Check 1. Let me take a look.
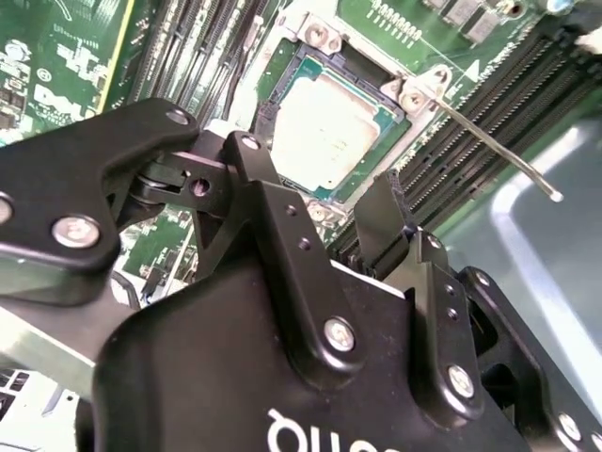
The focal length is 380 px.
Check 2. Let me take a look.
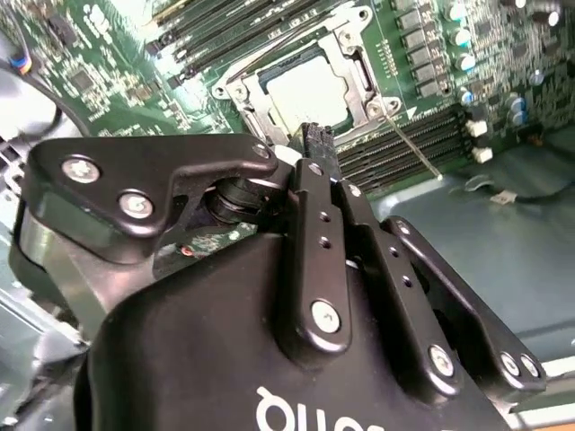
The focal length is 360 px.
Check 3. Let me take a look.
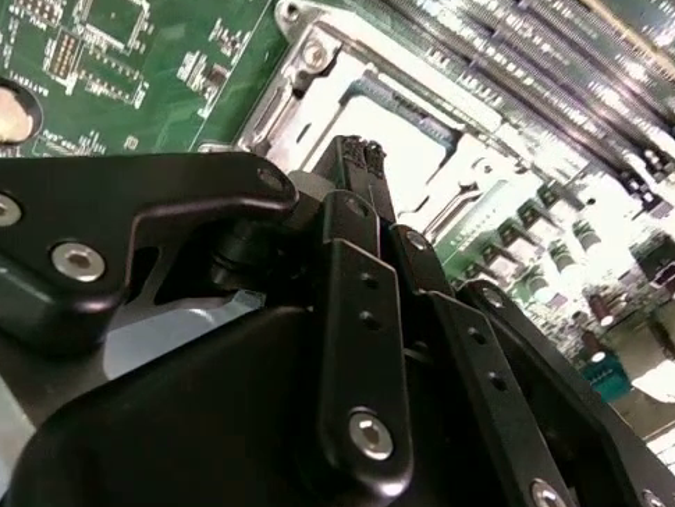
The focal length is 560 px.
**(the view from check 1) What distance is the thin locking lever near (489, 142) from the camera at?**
11.8 cm.

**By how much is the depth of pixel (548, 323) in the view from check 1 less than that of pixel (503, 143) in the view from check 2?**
10.2 cm.

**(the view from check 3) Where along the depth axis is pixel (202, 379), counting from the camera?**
7.1 cm.

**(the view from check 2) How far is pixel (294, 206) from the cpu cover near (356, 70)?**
13.6 cm.

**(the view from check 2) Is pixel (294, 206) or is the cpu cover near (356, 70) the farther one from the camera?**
The cpu cover near (356, 70).

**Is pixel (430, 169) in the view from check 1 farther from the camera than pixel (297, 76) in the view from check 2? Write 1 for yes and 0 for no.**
0

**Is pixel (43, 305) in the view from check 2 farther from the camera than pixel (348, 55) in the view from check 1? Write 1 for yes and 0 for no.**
1

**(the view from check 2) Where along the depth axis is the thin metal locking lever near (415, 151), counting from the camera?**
23.0 cm.

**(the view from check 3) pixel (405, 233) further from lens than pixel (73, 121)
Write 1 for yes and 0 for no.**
0

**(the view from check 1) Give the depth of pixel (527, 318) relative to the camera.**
14.2 cm.

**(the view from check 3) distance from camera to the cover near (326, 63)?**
17.0 cm.

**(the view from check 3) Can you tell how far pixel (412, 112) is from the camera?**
18.3 cm.

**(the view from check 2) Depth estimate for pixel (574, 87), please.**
21.4 cm.

